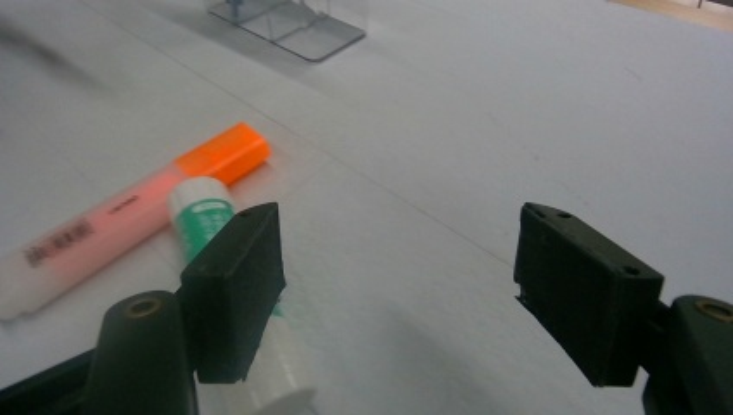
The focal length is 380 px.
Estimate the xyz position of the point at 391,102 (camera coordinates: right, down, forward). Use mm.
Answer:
(16, -63, 229)

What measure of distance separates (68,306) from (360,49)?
8.87 inches

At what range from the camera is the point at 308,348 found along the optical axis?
5.40 inches

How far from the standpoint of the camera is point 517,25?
295 mm

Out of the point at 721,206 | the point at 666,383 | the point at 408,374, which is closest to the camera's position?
the point at 666,383

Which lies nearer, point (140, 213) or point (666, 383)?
point (666, 383)

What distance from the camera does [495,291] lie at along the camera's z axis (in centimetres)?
15.3

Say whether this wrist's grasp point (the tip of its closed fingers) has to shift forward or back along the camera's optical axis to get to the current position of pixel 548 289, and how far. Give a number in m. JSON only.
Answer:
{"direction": "back", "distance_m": 0.025}

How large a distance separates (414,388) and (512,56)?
0.23 metres

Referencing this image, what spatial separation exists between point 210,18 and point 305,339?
273mm

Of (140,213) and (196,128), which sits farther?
(196,128)

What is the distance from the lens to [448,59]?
0.26m

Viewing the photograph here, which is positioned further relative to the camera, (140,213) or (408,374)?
(140,213)

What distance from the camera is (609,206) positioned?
0.596ft

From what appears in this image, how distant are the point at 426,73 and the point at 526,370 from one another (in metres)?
0.19

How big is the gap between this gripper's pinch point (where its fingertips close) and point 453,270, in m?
0.06

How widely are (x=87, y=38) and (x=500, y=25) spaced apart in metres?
0.31

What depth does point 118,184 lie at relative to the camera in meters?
0.19

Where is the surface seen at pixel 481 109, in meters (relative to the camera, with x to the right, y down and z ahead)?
(0.070, -0.058, 0.226)

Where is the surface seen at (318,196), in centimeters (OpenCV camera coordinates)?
(-2.3, -0.5, 18.2)

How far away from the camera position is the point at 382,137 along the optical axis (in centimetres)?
20.9

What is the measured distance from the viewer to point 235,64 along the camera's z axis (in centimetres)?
25.4

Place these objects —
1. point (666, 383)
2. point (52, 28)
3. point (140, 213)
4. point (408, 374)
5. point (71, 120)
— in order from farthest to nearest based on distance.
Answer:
point (52, 28), point (71, 120), point (140, 213), point (408, 374), point (666, 383)

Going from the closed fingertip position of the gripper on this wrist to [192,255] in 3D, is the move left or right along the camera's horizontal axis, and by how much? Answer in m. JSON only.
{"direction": "left", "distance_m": 0.068}

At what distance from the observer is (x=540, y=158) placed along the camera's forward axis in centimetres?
20.1

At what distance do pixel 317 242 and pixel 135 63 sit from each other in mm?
198

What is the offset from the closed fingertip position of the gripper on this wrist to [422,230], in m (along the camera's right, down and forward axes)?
(0.017, 0.004, 0.058)
